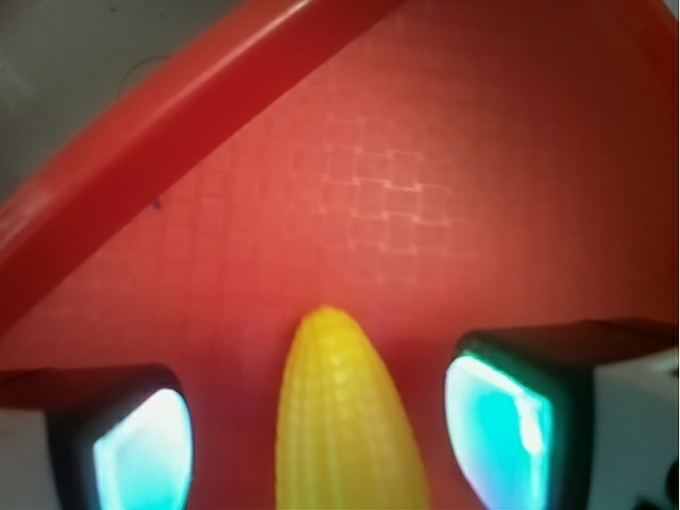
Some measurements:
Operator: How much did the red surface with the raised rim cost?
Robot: Can't tell from the photo.
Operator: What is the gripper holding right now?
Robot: Nothing, its fingers look open.
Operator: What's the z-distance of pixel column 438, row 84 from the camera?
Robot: 98 mm
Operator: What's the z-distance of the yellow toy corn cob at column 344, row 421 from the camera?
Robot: 65 mm
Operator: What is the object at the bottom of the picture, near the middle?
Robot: It looks like a yellow toy corn cob.
